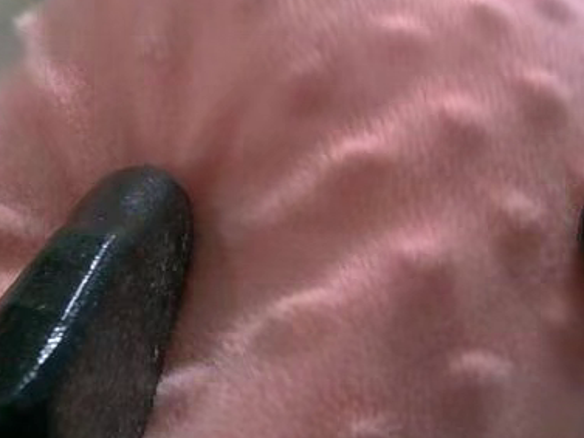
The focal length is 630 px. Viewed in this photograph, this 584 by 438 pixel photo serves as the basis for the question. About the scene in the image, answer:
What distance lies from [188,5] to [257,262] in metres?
0.048

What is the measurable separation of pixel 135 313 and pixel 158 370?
1.3 centimetres

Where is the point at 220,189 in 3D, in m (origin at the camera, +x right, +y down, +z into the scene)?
(-0.011, -0.005, 0.098)

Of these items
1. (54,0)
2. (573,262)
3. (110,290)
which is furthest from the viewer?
(54,0)

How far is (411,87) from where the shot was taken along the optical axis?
9.8cm

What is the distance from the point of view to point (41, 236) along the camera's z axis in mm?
102

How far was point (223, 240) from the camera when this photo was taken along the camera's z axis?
96mm

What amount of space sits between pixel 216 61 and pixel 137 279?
0.042 metres

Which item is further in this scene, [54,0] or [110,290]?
[54,0]

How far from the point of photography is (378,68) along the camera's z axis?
0.323ft

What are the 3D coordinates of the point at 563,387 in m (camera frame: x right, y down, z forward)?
(0.038, 0.024, 0.087)

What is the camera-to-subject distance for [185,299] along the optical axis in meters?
0.095

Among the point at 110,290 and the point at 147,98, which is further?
the point at 147,98

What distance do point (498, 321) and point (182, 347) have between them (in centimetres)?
4.4

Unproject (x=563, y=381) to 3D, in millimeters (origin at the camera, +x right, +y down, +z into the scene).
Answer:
(38, 23, 88)

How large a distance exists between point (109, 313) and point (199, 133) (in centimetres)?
3.8

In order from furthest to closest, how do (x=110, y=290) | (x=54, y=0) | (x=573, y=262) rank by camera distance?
1. (x=54, y=0)
2. (x=573, y=262)
3. (x=110, y=290)

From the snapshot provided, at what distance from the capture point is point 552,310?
0.091 metres

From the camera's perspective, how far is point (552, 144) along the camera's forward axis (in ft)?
0.324

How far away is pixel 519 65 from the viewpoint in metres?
0.103

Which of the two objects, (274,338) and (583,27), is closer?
(274,338)

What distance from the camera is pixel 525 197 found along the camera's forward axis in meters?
0.095
